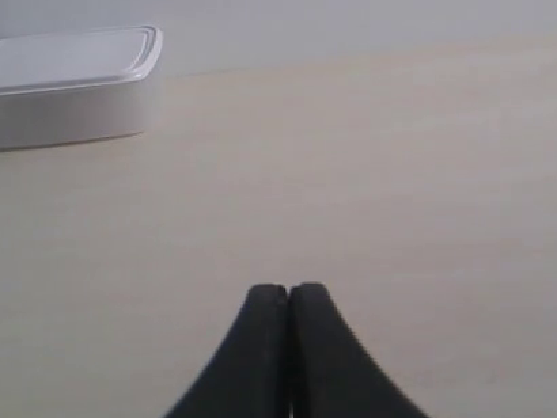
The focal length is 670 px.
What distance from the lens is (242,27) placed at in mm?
702

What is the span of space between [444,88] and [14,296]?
412mm

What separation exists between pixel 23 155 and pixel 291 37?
0.298 metres

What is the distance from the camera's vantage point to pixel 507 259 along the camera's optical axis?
1.376 ft

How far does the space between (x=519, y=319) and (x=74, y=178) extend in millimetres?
369

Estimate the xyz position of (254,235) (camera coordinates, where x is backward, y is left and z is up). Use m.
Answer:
(-0.469, 0.017, -0.018)

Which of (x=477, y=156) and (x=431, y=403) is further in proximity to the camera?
(x=477, y=156)

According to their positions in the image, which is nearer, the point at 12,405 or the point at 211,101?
the point at 12,405

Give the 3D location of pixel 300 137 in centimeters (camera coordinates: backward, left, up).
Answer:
(-58.1, -2.0, 6.2)

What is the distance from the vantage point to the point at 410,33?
28.03 inches

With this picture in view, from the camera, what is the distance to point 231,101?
659 mm

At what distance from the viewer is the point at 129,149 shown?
60.0 centimetres

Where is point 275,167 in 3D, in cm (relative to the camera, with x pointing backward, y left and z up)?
(-54.2, 0.3, 3.4)

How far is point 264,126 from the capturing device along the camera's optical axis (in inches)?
23.86

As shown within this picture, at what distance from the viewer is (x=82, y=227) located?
0.503 m

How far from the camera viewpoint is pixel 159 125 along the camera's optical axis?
631mm

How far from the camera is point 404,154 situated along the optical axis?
1.763 ft

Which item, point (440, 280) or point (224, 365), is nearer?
point (224, 365)

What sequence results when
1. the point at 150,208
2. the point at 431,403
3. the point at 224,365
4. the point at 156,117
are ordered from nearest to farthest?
the point at 224,365
the point at 431,403
the point at 150,208
the point at 156,117

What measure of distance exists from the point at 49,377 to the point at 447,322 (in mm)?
222

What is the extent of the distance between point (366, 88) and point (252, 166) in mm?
167

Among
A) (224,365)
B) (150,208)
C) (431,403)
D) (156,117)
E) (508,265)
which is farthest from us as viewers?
(156,117)

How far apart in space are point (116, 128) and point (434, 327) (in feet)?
1.190
